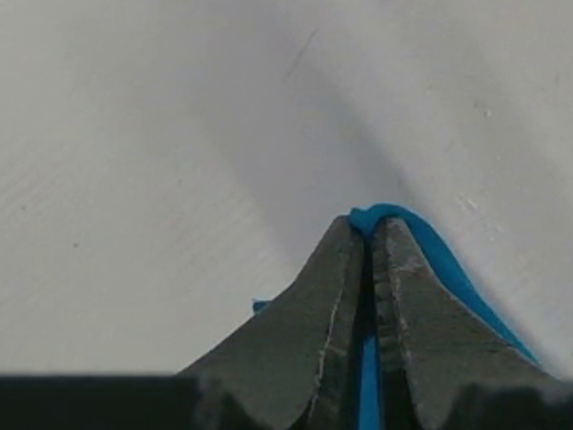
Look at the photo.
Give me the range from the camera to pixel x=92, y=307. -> 30.2 centimetres
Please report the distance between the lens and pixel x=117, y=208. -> 29.8 centimetres
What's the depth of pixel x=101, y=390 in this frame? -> 3.6 centimetres
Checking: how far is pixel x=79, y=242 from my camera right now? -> 30.0 centimetres
